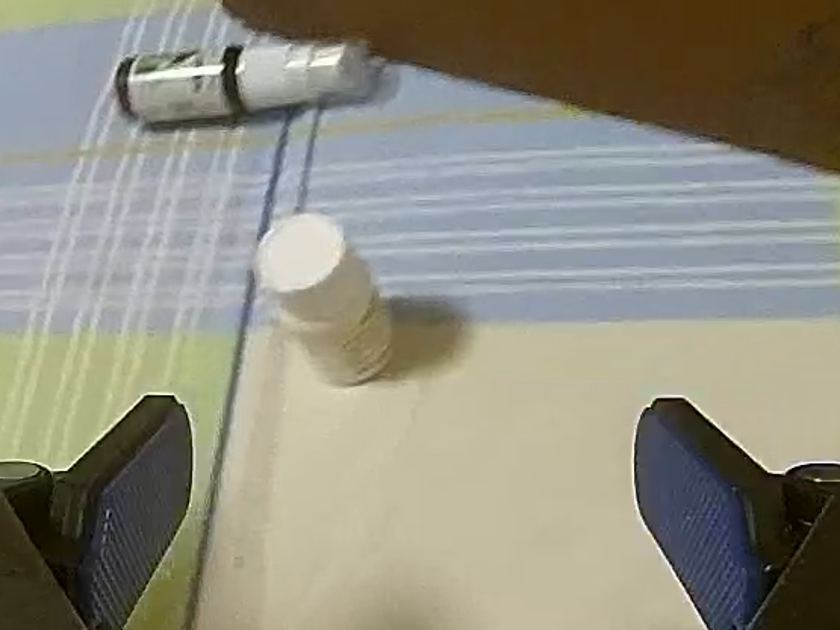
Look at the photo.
In normalised coordinates running from -1 at the right edge to +1 at the left edge, is the dark spray bottle at column 244, row 79's horizontal coordinate negative or positive?
Positive.
Which half of the photo could you skip when looking for the dark spray bottle at column 244, row 79, left or right?
Right.
